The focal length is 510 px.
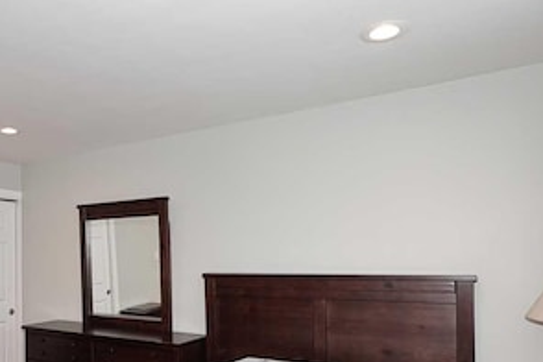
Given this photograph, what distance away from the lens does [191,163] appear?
12.7 feet

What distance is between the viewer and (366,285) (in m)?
3.17

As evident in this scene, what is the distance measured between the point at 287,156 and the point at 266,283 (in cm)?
86

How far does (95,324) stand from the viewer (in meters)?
3.96

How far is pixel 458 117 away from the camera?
3.19 meters

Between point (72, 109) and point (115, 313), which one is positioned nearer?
point (72, 109)

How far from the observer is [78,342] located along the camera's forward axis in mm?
3616

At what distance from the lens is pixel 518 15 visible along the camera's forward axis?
2.44 m

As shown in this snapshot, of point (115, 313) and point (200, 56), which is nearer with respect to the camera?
point (200, 56)

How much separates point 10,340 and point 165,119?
2753 millimetres

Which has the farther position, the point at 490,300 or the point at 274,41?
the point at 490,300

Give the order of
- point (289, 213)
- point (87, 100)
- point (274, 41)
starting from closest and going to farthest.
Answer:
point (274, 41), point (87, 100), point (289, 213)

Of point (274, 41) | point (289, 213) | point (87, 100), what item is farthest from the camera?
point (289, 213)

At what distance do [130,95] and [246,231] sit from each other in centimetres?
127

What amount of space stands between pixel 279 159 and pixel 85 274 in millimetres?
1921

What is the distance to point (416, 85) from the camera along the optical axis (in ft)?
10.7

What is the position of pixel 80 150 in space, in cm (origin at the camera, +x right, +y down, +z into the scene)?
(-165, -27, 422)

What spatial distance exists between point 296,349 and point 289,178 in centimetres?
113

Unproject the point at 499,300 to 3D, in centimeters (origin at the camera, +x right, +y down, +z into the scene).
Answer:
(116, 66, 299)

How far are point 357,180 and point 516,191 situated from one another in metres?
0.80

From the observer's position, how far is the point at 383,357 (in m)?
3.06

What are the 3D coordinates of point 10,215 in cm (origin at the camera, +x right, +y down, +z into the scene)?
(-251, 31, 449)

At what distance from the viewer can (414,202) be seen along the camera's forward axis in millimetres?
3230
